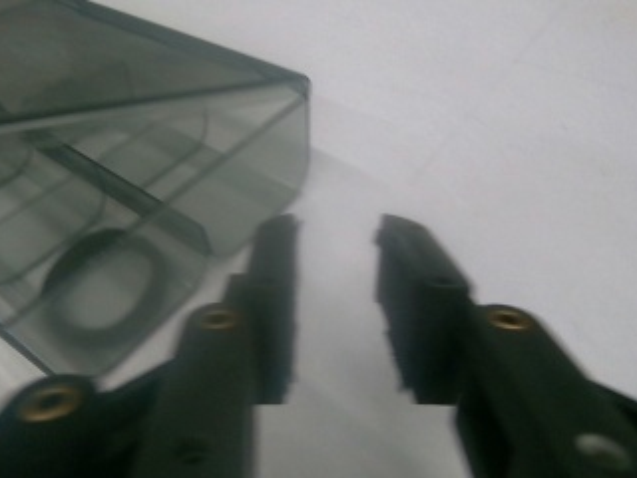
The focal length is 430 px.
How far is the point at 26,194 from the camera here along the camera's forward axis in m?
0.190

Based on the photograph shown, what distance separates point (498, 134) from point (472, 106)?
0.084 feet

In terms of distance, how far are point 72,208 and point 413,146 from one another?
15.8 cm

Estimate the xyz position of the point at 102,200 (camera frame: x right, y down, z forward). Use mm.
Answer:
(-95, -17, 187)

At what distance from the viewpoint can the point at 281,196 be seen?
0.178 metres

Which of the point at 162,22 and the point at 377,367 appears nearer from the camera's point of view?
the point at 377,367

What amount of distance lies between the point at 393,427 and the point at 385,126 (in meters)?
0.148

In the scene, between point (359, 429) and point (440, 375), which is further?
point (359, 429)

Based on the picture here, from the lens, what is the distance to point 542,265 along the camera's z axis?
6.40 inches

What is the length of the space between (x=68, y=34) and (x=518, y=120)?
0.791 ft

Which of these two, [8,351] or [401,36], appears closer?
[8,351]

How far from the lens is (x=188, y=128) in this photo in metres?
0.221

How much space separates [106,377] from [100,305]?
2.7 centimetres

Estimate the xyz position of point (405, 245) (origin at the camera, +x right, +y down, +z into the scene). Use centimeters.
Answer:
(1.7, 0.1, 8.8)

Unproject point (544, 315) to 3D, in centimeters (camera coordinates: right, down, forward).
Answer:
(7.7, 2.6, 14.9)

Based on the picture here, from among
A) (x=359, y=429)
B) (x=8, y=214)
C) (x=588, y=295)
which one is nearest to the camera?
(x=359, y=429)

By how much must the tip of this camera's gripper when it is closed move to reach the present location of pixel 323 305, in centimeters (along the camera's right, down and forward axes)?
(-0.3, 1.7, 3.9)

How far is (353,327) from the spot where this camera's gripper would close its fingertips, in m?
0.041

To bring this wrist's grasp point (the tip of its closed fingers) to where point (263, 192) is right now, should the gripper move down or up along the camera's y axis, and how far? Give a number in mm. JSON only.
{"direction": "up", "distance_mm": 24}

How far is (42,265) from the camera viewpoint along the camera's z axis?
16.4 cm

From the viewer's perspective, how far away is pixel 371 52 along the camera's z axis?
274 millimetres

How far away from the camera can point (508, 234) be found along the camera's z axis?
0.173 metres

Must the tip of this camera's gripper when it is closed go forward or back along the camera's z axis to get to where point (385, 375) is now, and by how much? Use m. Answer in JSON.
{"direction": "forward", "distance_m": 0.022}

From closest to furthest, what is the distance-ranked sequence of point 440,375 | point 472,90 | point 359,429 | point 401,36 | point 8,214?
point 440,375 → point 359,429 → point 8,214 → point 472,90 → point 401,36

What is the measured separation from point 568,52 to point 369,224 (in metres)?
0.195

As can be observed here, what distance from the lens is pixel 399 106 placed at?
9.17 inches

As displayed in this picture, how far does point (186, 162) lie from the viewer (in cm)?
20.4
